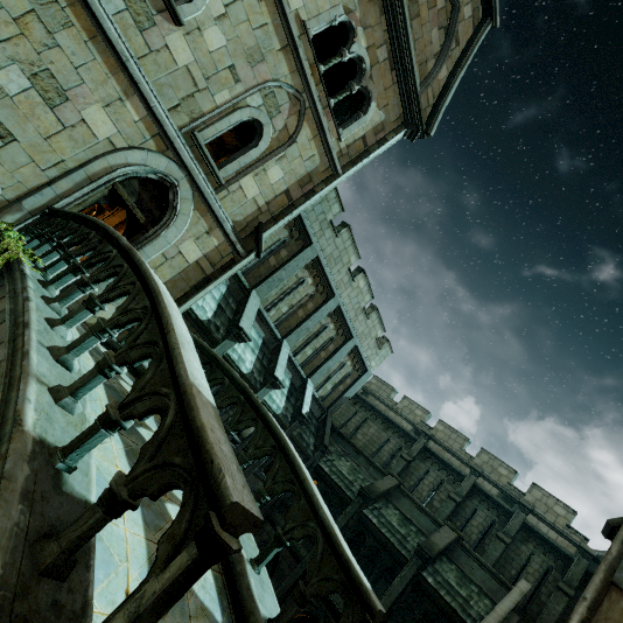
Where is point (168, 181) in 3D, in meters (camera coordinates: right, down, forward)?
(-3.64, -3.33, 9.71)

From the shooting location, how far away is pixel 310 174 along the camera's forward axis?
12439 millimetres

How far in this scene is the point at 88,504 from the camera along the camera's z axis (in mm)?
2753

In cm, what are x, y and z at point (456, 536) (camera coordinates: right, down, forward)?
(656, 1008, 1658)

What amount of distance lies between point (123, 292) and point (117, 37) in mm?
7112

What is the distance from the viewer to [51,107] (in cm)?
795

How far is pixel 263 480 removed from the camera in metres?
18.4

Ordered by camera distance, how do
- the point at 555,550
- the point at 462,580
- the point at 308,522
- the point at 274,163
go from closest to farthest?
the point at 308,522 < the point at 274,163 < the point at 462,580 < the point at 555,550

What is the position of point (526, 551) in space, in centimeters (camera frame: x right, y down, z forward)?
(1062, 1179, 1800)

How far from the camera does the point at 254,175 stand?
37.1ft

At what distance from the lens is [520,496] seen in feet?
63.8

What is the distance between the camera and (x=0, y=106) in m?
7.51

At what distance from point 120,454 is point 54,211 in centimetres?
606

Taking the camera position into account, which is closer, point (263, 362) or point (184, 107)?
point (184, 107)

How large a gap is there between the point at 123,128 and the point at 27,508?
348 inches

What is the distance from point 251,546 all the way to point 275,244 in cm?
1206

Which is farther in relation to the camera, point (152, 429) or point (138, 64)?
point (138, 64)

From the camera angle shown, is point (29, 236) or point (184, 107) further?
point (184, 107)

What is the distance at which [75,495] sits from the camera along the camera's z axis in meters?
2.69

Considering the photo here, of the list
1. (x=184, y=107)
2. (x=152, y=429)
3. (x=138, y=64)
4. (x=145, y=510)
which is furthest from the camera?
(x=184, y=107)

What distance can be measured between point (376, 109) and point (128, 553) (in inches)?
549

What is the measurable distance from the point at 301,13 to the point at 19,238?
931 cm

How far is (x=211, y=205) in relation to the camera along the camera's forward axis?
10.5 metres
